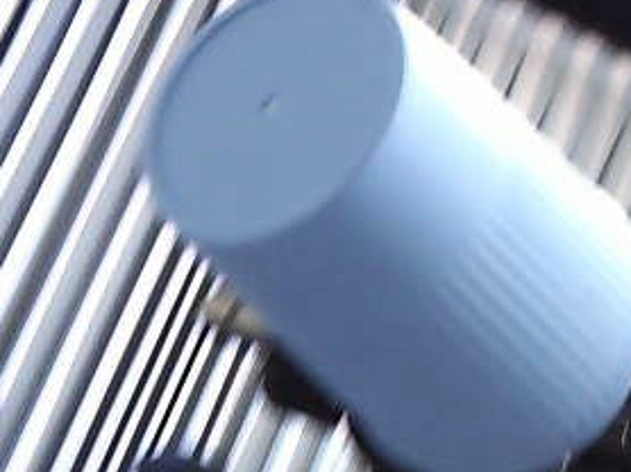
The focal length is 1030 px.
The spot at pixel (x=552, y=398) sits 10 in from the camera.
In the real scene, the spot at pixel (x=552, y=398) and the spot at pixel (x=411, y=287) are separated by 2 in, point to point.
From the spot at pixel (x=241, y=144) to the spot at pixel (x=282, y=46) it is 1 in.
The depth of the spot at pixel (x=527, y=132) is 10 in.
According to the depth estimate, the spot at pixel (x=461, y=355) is 10 in from the camera.
